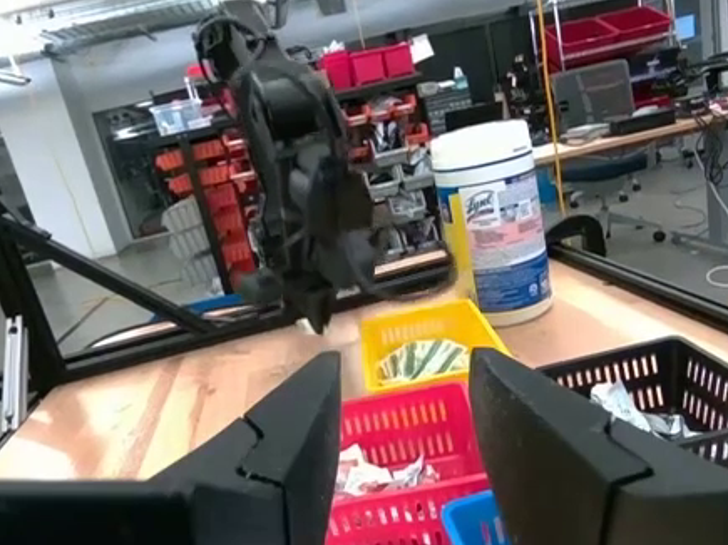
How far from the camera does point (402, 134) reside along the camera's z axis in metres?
2.270

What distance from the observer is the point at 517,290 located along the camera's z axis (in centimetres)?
58.1

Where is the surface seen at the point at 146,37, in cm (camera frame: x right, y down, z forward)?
(-179.8, -194.3, 443.9)

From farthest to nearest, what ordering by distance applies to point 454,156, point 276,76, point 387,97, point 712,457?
point 387,97
point 454,156
point 276,76
point 712,457

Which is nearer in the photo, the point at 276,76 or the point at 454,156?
the point at 276,76

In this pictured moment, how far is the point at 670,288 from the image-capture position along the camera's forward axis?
0.552 metres

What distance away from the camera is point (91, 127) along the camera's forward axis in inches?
177.83

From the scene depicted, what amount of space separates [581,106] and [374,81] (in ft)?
5.847

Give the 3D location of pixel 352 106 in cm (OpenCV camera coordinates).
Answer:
(-5.0, -68.9, 225.5)

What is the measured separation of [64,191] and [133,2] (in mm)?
1629

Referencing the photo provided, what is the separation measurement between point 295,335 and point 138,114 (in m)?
4.467

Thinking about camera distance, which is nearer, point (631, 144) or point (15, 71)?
point (631, 144)

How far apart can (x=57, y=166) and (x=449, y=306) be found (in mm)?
4829

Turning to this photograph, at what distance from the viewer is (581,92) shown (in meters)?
3.416

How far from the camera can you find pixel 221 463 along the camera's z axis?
0.061 m

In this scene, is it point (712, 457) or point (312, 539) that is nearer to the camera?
point (312, 539)

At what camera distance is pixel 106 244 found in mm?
4641

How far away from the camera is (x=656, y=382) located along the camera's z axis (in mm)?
384

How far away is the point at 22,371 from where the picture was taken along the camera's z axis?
2.172ft

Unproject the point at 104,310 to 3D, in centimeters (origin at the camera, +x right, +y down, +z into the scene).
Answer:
(-171.2, 24.8, 352.9)

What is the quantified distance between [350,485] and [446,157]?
34.8cm

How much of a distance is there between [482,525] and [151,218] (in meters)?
4.923

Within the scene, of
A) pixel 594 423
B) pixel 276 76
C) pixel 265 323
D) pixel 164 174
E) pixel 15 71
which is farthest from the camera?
pixel 15 71
